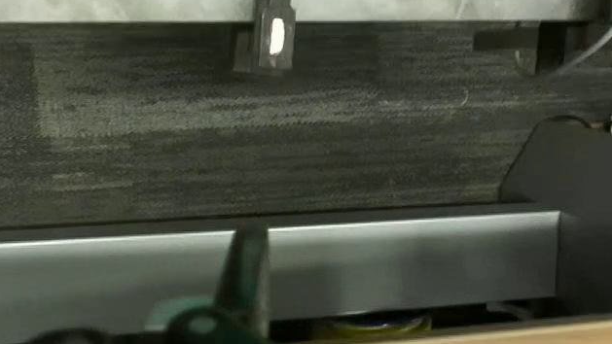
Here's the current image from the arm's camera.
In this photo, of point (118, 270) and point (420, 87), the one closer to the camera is point (118, 270).
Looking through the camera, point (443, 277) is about 1.41 meters away.
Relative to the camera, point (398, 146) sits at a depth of 1.56 meters.
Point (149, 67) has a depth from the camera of 1.42 meters.
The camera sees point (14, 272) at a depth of 1.26 meters.
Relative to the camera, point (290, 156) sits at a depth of 1.52 meters.
